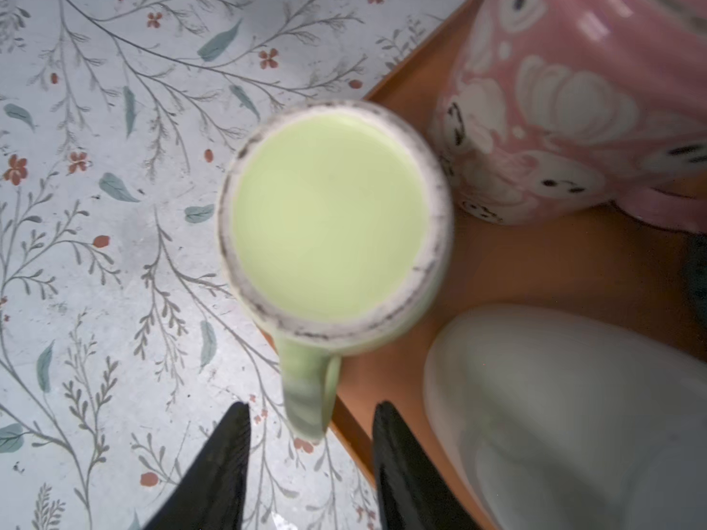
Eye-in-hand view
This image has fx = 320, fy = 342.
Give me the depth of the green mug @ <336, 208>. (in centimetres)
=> 8.0 centimetres
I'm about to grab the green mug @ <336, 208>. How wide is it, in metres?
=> 0.055 metres
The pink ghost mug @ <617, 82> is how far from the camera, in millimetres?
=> 69 millimetres
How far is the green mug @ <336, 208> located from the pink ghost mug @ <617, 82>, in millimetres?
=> 66 millimetres
